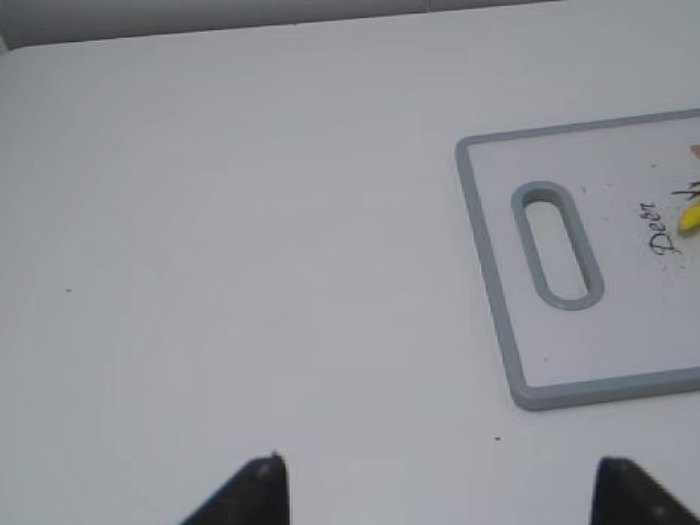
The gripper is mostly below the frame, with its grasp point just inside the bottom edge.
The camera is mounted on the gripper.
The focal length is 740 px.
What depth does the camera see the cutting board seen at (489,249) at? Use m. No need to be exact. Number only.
0.47
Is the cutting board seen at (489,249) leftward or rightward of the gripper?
right
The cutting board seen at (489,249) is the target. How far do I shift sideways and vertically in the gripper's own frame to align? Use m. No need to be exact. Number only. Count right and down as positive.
[0.04, 0.05]
